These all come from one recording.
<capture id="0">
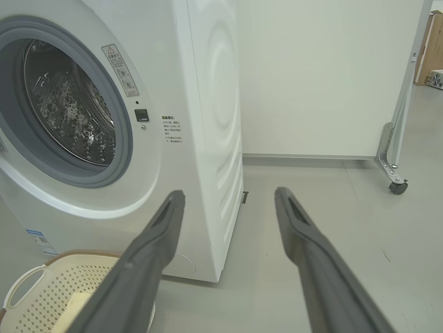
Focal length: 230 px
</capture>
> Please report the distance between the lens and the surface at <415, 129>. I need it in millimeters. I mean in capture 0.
1368 mm.
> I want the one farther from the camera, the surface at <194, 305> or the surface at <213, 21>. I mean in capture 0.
The surface at <194, 305>.
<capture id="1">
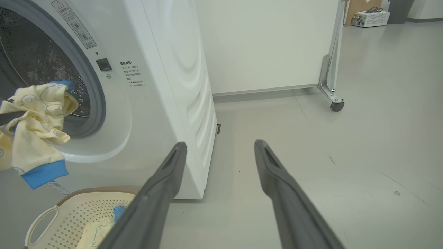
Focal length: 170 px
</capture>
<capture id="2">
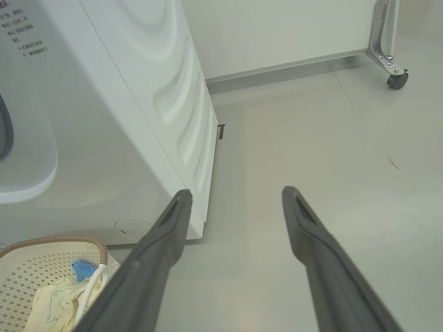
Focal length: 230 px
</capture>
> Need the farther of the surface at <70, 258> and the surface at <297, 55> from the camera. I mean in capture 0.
The surface at <297, 55>.
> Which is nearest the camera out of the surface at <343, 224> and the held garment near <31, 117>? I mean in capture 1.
The held garment near <31, 117>.
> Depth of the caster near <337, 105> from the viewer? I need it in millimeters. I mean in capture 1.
842 mm.
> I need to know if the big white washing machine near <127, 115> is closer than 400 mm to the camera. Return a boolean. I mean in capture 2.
True
